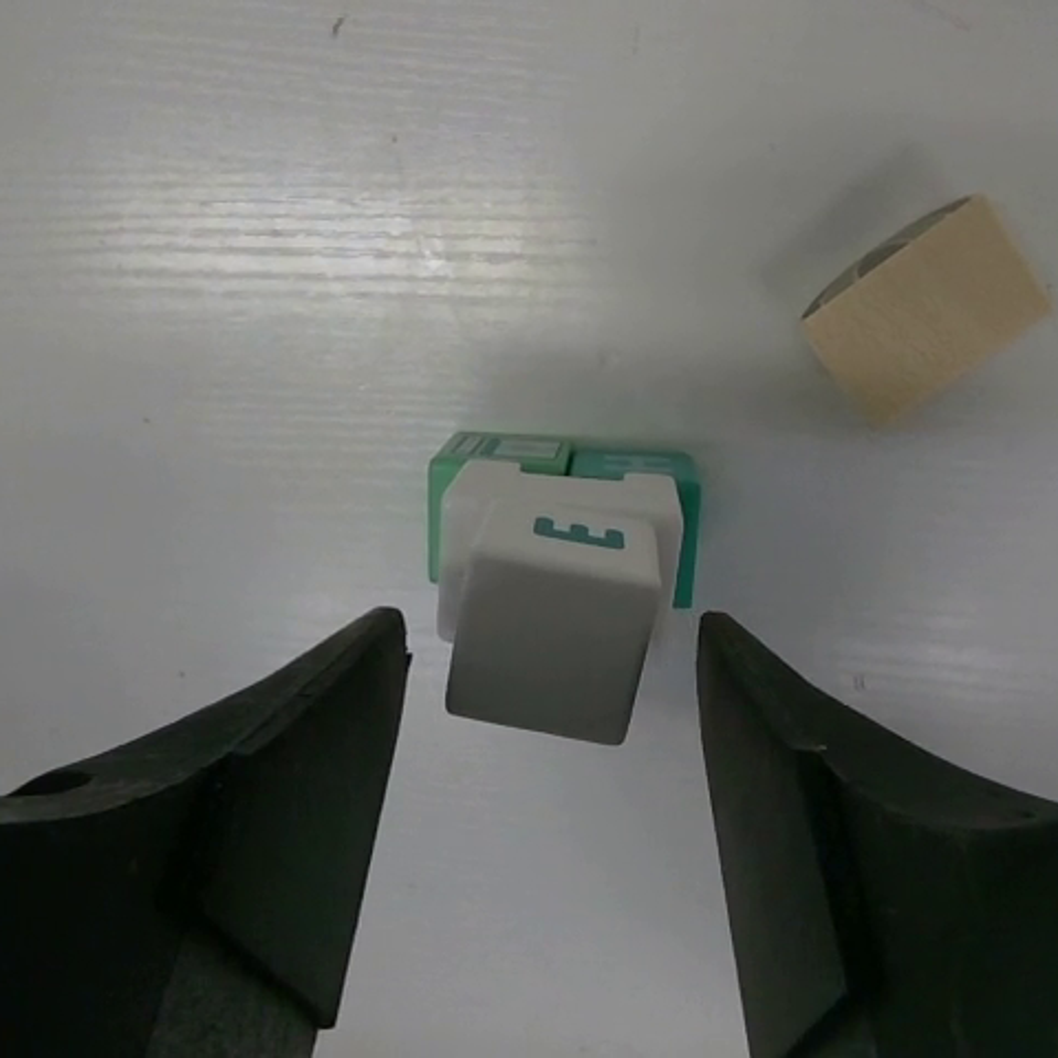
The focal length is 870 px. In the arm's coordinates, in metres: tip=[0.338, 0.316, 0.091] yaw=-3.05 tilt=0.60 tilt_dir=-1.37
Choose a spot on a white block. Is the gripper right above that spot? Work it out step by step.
White block: pixel (565, 589)
Spot straight below the gripper: (547, 633)
Offset right in the picture ≈ 0.004 m
Offset up in the picture ≈ 0.014 m
Picture right, in the arm's axes = (cos(yaw), sin(yaw)) = (cos(-3.05), sin(-3.05)) = (-0.996, -0.091)
Picture up, in the arm's axes = (-sin(yaw), cos(yaw)) = (0.091, -0.996)
Move = offset right · picture right + offset up · picture up = 0.004 · (-0.996, -0.091) + 0.014 · (0.091, -0.996) = (-0.003, -0.014) m
Goal = tip + move = (0.338, 0.316) + (-0.003, -0.014) = (0.335, 0.302) m
Length of the move = √((-0.003)² + (-0.014)²) = 0.014 m
Lined up (within 0.02 m)? 0.014 < 0.02, so yes
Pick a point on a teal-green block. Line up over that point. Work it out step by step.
Teal-green block: pixel (638, 463)
Spot straight below the gripper: (547, 633)
Offset right in the picture ≈ 0.014 m
Offset up in the picture ≈ 0.018 m
Picture right, in the arm's axes = (cos(yaw), sin(yaw)) = (cos(-3.05), sin(-3.05)) = (-0.996, -0.091)
Picture up, in the arm's axes = (-sin(yaw), cos(yaw)) = (0.091, -0.996)
Move = offset right · picture right + offset up · picture up = 0.014 · (-0.996, -0.091) + 0.018 · (0.091, -0.996) = (-0.012, -0.019) m
Goal = tip + move = (0.338, 0.316) + (-0.012, -0.019) = (0.326, 0.297) m
Length of the move = √((-0.012)² + (-0.019)²) = 0.022 m
Lined up already (within 0.02 m)? 0.022 ≥ 0.02, so no
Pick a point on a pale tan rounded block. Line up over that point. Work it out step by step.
Pale tan rounded block: pixel (946, 292)
Spot straight below the gripper: (547, 633)
Offset right in the picture ≈ 0.078 m
Offset up in the picture ≈ 0.057 m
Picture right, in the arm's axes = (cos(yaw), sin(yaw)) = (cos(-3.05), sin(-3.05)) = (-0.996, -0.091)
Picture up, in the arm's axes = (-sin(yaw), cos(yaw)) = (0.091, -0.996)
Move = offset right · picture right + offset up · picture up = 0.078 · (-0.996, -0.091) + 0.057 · (0.091, -0.996) = (-0.073, -0.064) m
Goal = tip + move = (0.338, 0.316) + (-0.073, -0.064) = (0.265, 0.252) m
Length of the move = √((-0.073)² + (-0.064)²) = 0.097 m
Lined up already (within 0.02 m)? 0.097 ≥ 0.02, so no
